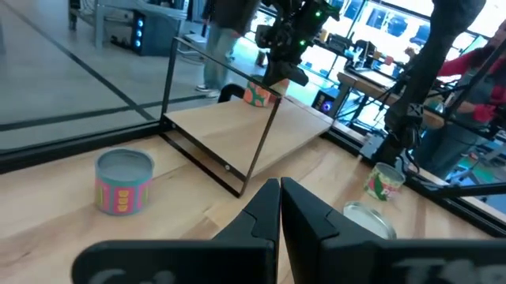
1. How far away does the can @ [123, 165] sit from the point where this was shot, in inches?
12.4 inches.
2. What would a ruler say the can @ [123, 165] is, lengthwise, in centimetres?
8.4 centimetres.
